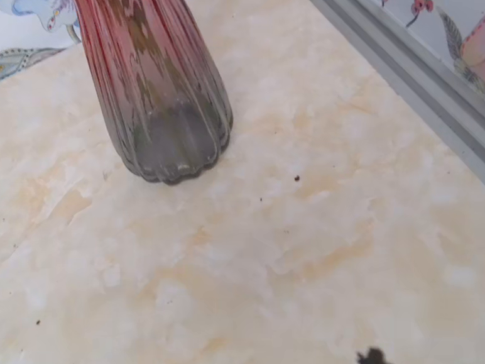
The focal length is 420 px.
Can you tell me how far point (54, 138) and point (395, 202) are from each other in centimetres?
30.8

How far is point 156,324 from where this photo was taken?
0.29m

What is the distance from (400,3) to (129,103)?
0.32m

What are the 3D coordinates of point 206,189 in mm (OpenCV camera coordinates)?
(-32, 5, 343)

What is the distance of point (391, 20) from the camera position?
47.3cm

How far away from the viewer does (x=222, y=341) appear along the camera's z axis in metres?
0.28

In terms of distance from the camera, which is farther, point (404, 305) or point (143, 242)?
point (143, 242)

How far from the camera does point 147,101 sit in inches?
11.16

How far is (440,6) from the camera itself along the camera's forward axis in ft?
1.36

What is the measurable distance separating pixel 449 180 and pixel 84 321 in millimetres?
274

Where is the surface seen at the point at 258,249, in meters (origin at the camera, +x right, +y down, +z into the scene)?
(0.008, 0.044, 0.313)

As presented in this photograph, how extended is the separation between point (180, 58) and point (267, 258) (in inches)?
5.62

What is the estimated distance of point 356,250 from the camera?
306mm

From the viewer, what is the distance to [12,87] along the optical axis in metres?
0.45

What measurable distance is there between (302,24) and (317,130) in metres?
0.12

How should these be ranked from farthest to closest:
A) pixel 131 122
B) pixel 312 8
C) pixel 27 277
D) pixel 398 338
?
pixel 312 8, pixel 27 277, pixel 131 122, pixel 398 338

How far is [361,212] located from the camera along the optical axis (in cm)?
31.9

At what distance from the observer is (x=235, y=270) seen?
12.09 inches

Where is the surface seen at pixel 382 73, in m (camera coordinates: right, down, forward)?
(0.119, -0.091, 0.400)

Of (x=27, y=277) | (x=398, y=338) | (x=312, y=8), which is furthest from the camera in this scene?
(x=312, y=8)

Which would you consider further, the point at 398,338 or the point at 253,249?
the point at 253,249

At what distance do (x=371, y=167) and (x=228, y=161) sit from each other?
107 mm

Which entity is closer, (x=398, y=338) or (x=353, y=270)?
(x=398, y=338)
